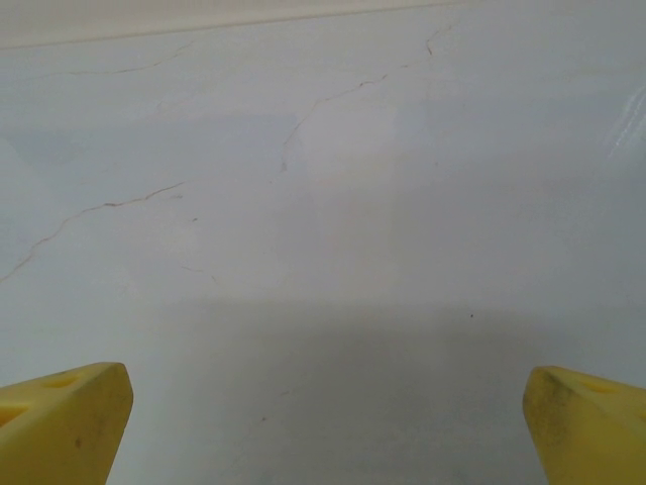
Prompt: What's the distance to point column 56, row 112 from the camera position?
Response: 0.316 m.

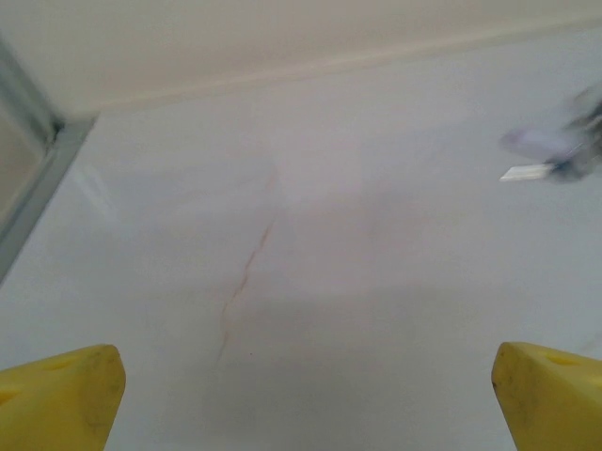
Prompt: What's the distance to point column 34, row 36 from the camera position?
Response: 0.408 m.

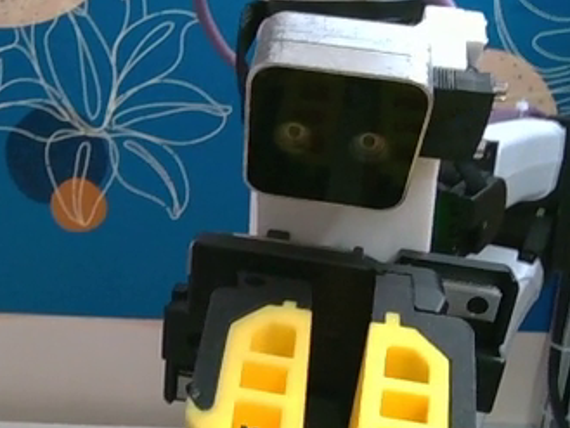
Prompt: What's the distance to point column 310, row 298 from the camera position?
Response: 0.182 m.

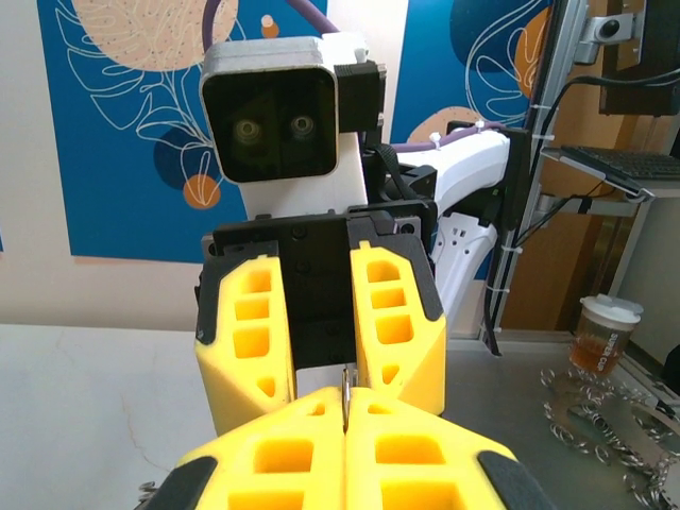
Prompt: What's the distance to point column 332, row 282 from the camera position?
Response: 0.168 m.

